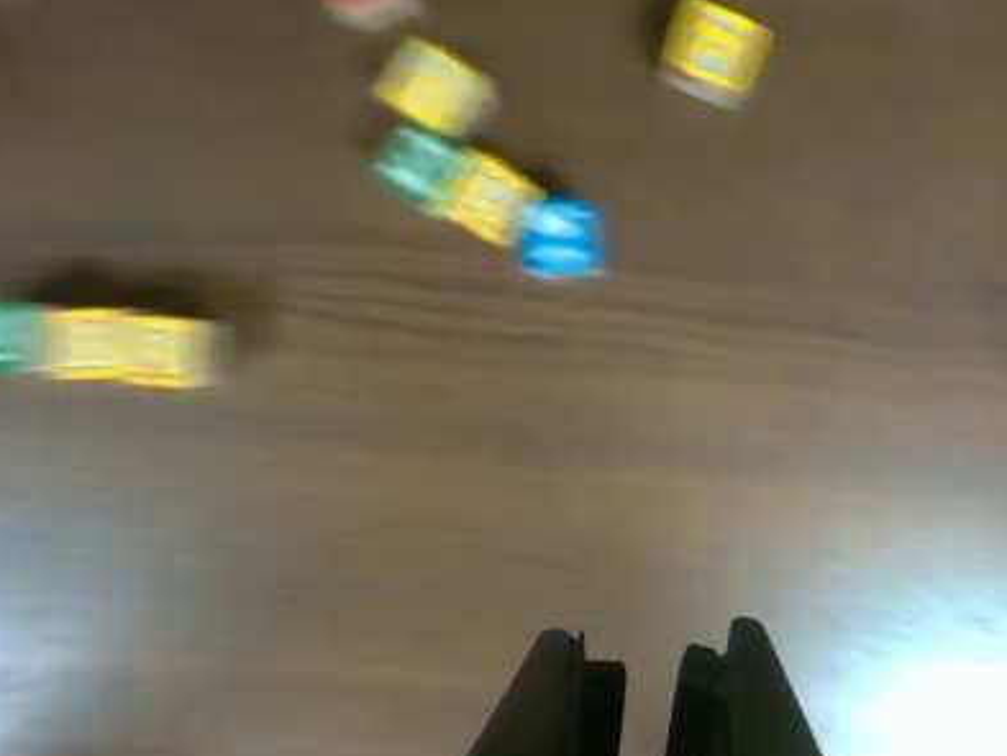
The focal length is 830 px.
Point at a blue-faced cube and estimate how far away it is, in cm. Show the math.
Location: (562, 234)
Opposite edges: (521, 238), (603, 238)
Apparent size = 603 - 521 = 82 px
True size: about 3.6 cm
Distance from the camera = focal length * true size / apparent size = 830 * 3.6 / 82 = 36.4 cm
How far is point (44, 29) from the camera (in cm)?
38.2
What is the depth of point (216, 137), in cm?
38.7
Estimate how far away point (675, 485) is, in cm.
40.3
